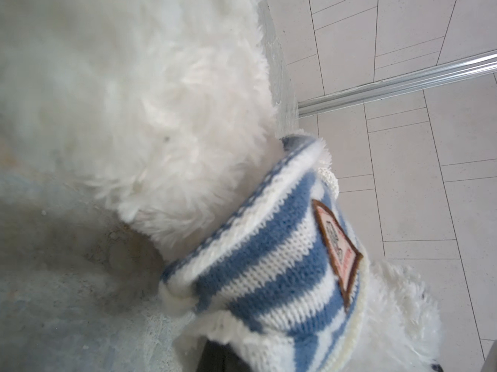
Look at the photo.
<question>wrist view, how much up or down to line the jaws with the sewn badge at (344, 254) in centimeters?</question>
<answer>2.6 up</answer>
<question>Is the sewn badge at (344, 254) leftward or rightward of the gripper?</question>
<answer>right</answer>
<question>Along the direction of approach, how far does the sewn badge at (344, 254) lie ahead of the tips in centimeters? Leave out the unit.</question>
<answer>1.6</answer>
